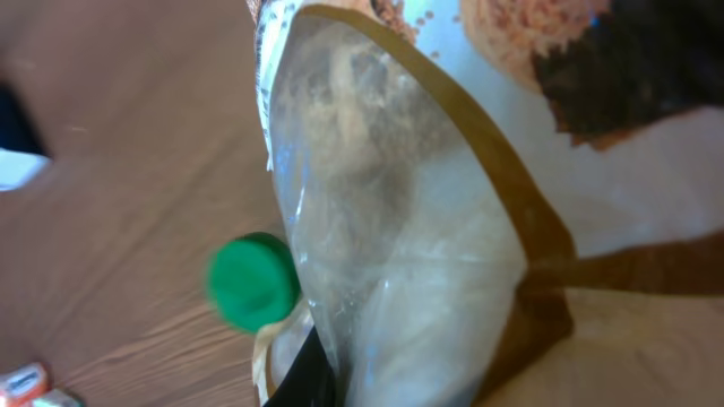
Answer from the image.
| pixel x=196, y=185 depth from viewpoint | 35 centimeters |
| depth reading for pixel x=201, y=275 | 37 centimeters |
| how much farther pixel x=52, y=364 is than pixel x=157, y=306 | 8 centimeters |
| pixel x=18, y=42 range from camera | 41 centimeters |
